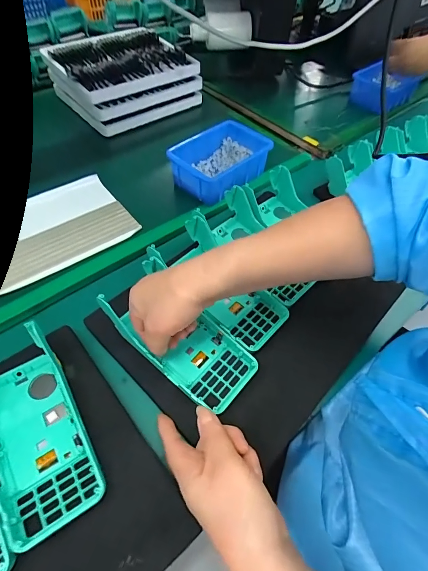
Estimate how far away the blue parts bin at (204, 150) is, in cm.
51.3
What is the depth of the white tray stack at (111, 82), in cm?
63.3
